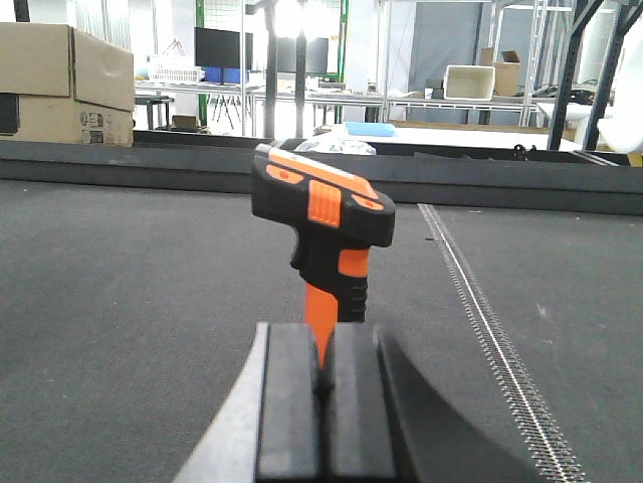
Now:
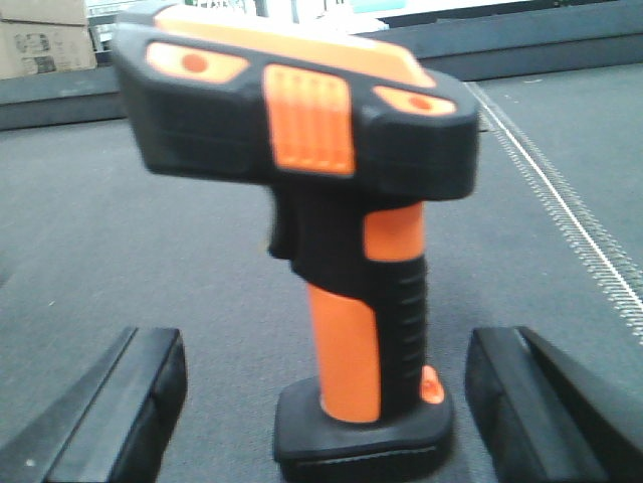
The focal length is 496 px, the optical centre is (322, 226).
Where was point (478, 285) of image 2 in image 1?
[404, 328]
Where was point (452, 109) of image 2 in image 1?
[381, 208]
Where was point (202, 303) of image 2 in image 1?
[222, 316]
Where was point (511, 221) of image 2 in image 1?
[434, 297]
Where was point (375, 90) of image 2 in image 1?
[351, 195]
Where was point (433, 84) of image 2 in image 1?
[377, 197]
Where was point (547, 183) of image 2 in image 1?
[464, 278]
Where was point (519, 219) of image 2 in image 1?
[440, 296]
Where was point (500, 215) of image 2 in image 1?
[428, 293]
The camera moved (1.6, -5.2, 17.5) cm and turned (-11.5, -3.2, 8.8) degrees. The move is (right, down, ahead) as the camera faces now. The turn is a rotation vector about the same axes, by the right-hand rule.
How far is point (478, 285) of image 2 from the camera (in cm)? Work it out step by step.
Same point in image 1: (404, 328)
Lens distortion: small
Corrected for the turn = (404, 328) rotated by (11.5, 3.2, -8.8) degrees = (438, 212)
Shift in y = 212 - 285 = -73 px
Pixels from centre = 212 - 226 = -14 px
Depth = (focal length * move down - pixels from centre * move ahead) / shift = (496 * (-5.2) - (-14) * 17.5) / (-73) = (-2579.2 - (-245)) / (-73) = -2334.2 / (-73) = 32.0 cm
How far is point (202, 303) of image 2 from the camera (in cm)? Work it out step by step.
Same point in image 1: (222, 316)
Lens distortion: small
Corrected for the turn = (222, 316) rotated by (11.5, 3.2, -8.8) degrees = (259, 227)
Shift in y = 227 - 303 = -76 px
Pixels from centre = 227 - 226 = 1 px
Depth = (focal length * move down - pixels from centre * move ahead) / shift = (496 * (-5.2) - 1 * 17.5) / (-76) = (-2579.2 - 17.5) / (-76) = -2596.7 / (-76) = 34.2 cm
